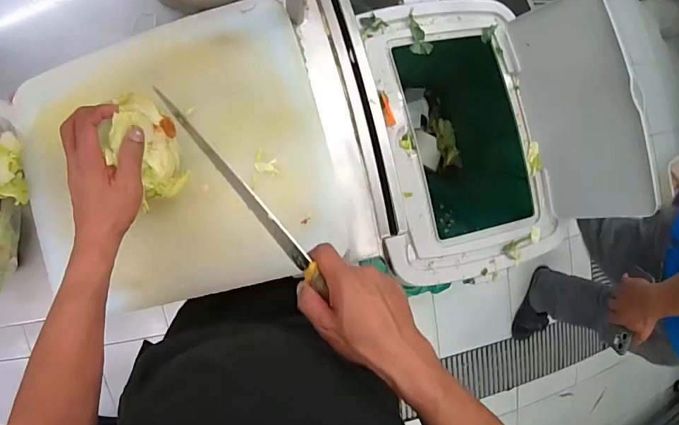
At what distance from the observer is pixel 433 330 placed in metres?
1.458

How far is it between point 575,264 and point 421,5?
1262mm

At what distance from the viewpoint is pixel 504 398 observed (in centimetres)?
148.3

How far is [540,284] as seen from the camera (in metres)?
1.348

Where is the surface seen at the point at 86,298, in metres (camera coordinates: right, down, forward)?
(-0.233, 0.079, 0.350)

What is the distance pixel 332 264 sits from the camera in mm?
392

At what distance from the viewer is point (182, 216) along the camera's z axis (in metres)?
0.493

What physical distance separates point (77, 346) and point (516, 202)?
83.4 centimetres

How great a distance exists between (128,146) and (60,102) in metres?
0.199

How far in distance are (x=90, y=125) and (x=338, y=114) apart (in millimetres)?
297

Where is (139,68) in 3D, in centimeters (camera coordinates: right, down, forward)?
(-23.5, -18.2, 47.3)

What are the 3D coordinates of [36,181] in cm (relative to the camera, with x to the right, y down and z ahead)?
(-39.4, -4.9, 47.2)

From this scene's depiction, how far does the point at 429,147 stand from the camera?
1139 millimetres

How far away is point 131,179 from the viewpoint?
0.374 m

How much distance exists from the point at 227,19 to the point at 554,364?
65.88 inches

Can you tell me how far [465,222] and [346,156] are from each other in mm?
476

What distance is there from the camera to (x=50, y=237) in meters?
0.480

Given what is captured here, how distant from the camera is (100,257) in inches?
14.39
